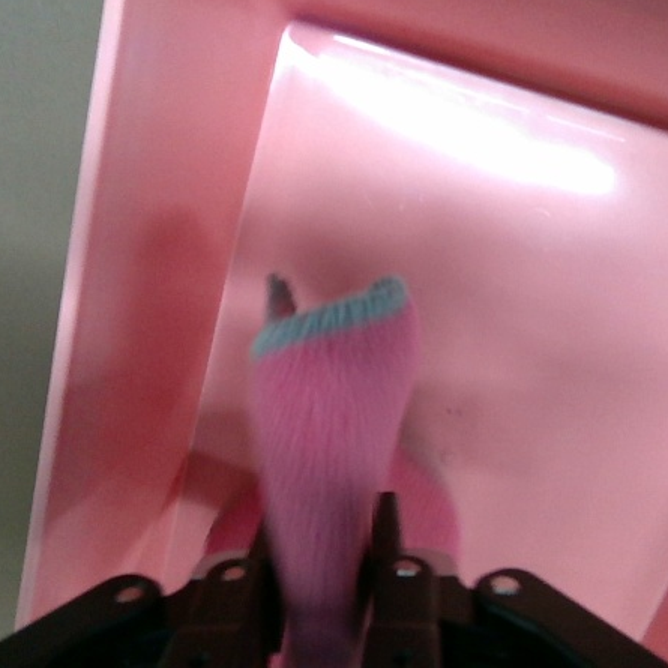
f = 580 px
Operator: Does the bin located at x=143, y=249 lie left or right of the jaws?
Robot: left
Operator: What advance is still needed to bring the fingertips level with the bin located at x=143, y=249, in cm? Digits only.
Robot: 0.9
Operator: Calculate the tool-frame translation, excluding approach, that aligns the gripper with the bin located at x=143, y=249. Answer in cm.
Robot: 5.4 left and 7.6 up
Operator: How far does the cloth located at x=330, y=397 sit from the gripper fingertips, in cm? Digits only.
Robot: 4.9
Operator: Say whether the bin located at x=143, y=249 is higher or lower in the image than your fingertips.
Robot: higher
